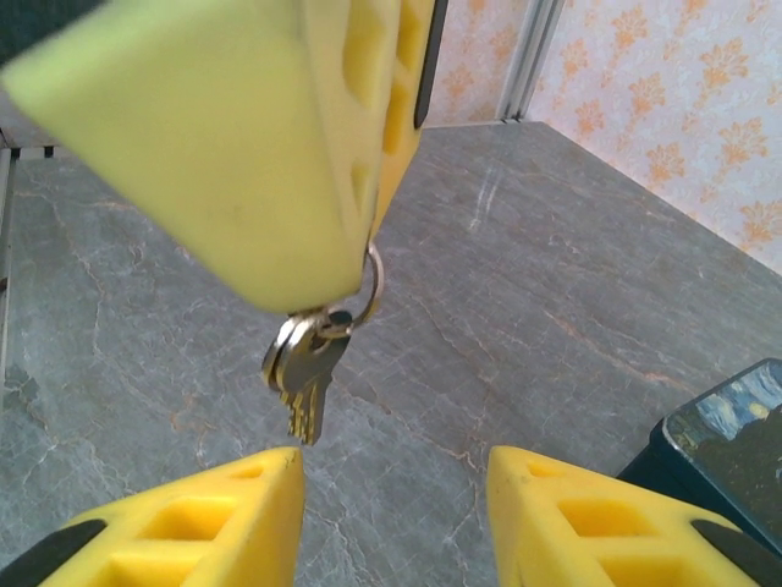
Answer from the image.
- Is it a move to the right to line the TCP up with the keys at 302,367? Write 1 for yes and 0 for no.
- 0
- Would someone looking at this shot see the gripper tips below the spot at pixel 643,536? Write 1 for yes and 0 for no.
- 0.
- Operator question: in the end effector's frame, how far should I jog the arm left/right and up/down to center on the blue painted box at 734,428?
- To line the gripper up with the blue painted box at 734,428 in its own frame, it should move 17.9 cm to the right and 10.3 cm down.
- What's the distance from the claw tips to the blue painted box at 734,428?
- The Euclidean distance from the gripper fingertips to the blue painted box at 734,428 is 24.2 cm.
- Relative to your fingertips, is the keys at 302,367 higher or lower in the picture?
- In the picture, the keys at 302,367 appears higher than the fingertips.
